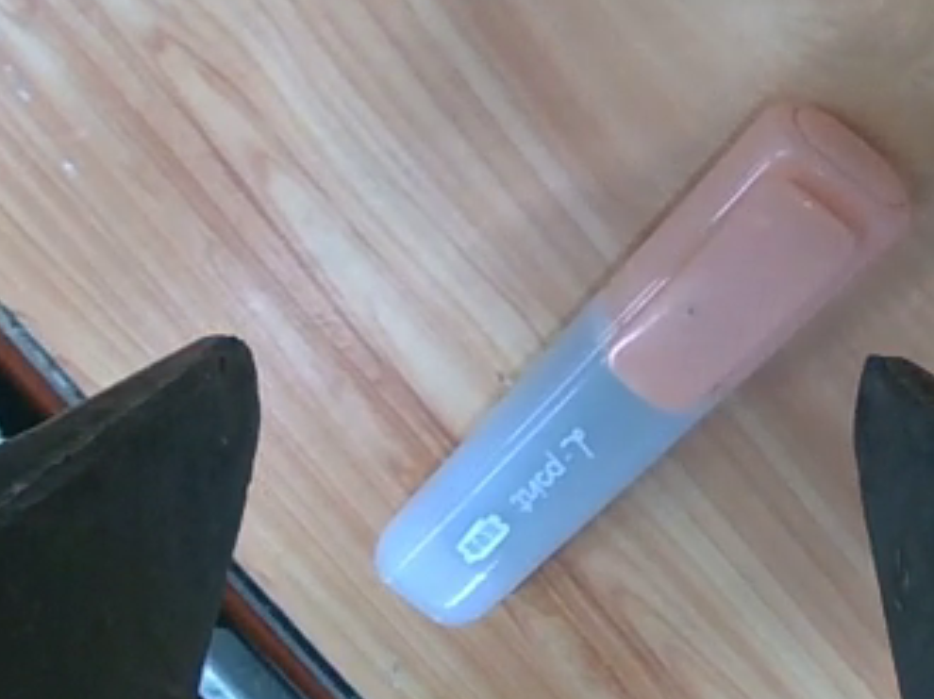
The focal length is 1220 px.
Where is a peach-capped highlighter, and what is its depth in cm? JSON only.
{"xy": [791, 216], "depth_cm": 15.1}
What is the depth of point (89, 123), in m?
0.202
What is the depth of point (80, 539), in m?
0.099
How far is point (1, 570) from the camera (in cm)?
8.7
